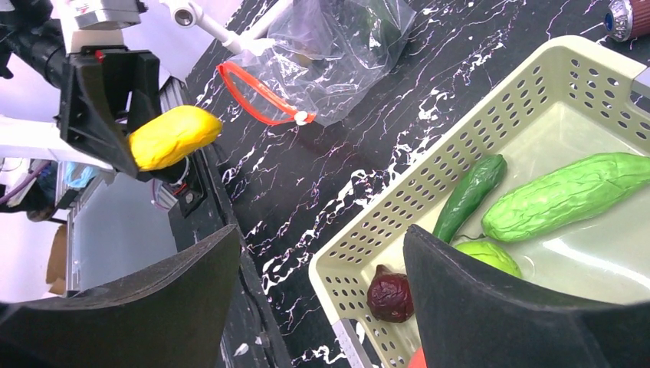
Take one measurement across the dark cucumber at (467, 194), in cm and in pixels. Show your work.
True span ≈ 2.6 cm
Endpoints: (457, 186), (479, 205)
Apparent span = sqrt((479 - 457)^2 + (205 - 186)^2) = 29 px
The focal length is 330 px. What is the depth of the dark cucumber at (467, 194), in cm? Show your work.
Depth = focal length * true span / apparent span = 330 * 2.6 / 29 = 29.6 cm
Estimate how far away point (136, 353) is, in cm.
6.7
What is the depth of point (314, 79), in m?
0.527
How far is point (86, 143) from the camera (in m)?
0.354
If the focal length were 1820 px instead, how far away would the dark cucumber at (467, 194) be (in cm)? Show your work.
Depth = focal length * true span / apparent span = 1820 * 2.6 / 29 = 163.2 cm
